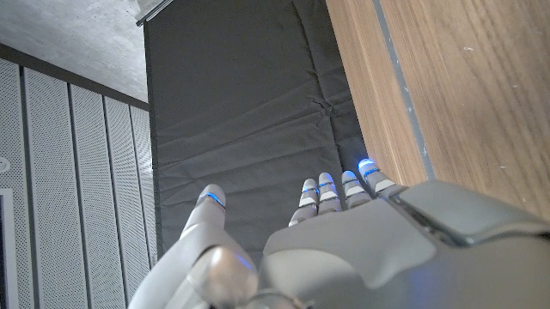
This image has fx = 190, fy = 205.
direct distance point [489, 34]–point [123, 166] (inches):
72.1
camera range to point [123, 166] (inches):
56.2
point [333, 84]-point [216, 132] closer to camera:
point [333, 84]
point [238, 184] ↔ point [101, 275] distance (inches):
45.5
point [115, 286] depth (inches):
47.6
